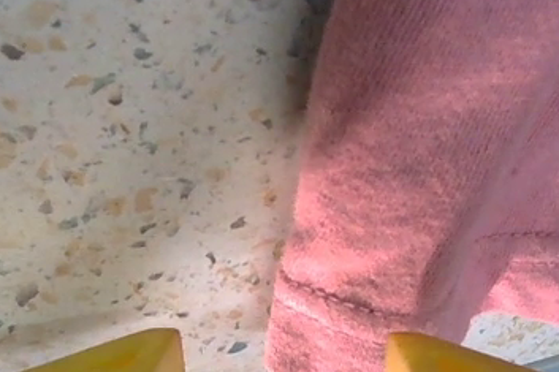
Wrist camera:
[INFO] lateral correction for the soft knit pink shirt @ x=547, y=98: Right: 0.039 m.
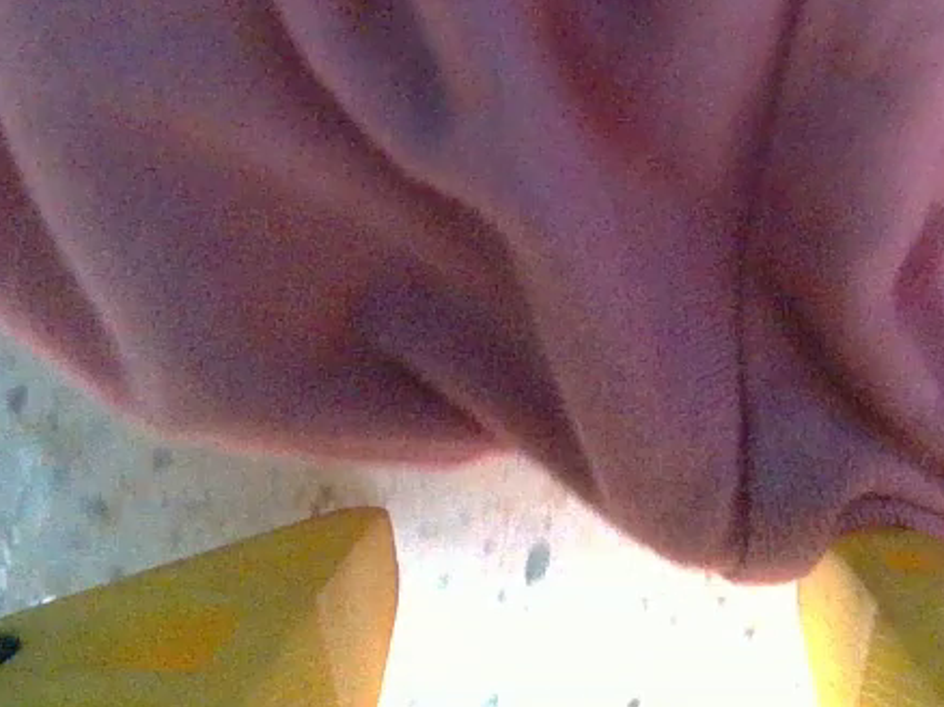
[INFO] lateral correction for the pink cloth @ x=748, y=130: Right: 0.015 m.
